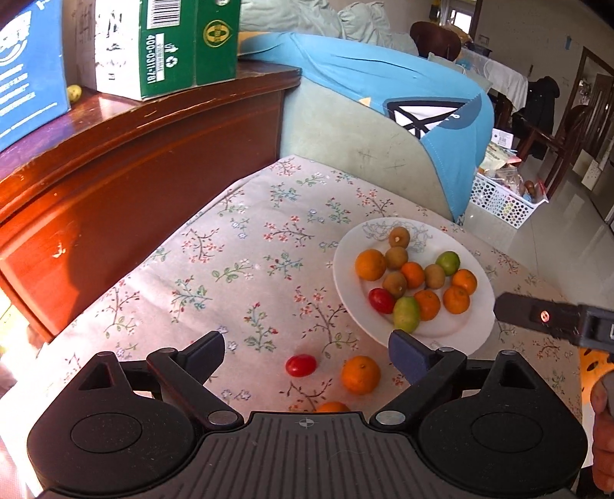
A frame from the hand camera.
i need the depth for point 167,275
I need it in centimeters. 28 cm
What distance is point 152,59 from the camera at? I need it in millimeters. 174 mm
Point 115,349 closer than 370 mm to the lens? Yes
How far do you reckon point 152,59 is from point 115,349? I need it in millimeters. 267 mm
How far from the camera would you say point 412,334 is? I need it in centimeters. 27 cm
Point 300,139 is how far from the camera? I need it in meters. 0.45 m
